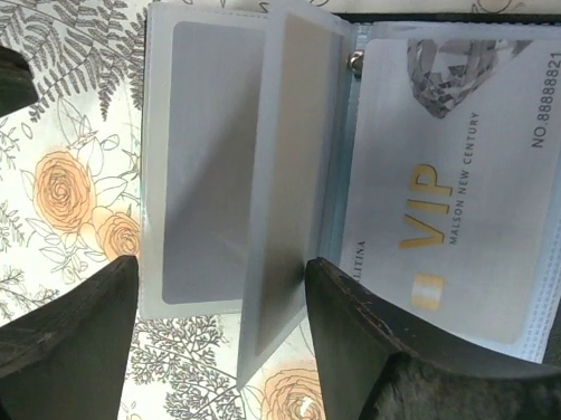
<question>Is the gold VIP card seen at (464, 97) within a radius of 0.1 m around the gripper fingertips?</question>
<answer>yep</answer>
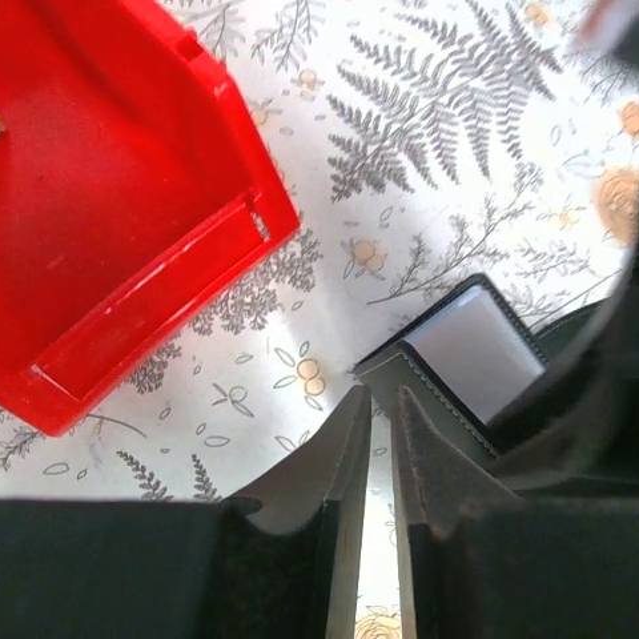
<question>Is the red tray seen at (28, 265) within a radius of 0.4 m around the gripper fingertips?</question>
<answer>yep</answer>
